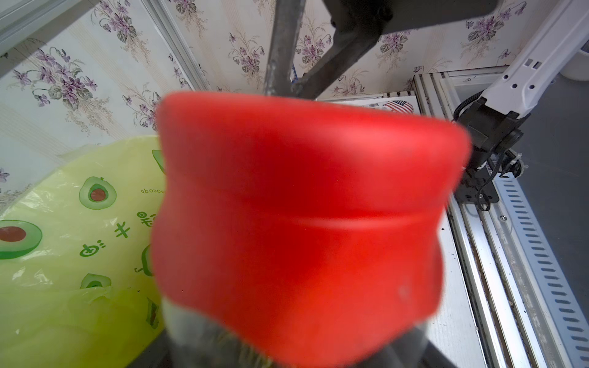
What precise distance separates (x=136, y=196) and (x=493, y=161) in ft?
2.094

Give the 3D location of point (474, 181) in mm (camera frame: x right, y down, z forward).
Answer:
(380, 0, 428)

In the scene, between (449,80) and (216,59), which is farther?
(216,59)

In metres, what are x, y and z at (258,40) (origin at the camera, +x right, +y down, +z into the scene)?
(-0.098, -0.403, 0.630)

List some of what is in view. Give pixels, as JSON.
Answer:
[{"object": "tea leaves", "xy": [222, 347]}]

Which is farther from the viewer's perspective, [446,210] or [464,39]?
[464,39]

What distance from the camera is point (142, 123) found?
577 mm

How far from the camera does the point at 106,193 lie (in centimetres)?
26.1

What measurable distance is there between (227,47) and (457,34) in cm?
65.6

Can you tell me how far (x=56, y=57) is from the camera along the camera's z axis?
0.404 meters

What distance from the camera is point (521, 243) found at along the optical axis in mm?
368

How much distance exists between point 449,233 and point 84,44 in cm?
84.5

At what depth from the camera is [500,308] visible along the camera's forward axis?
13.07 inches

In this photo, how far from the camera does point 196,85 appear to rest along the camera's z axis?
755mm

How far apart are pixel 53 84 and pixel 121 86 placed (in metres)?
0.133

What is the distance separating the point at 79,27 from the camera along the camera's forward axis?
0.438m

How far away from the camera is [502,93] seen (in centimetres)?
32.7

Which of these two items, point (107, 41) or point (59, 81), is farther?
point (107, 41)
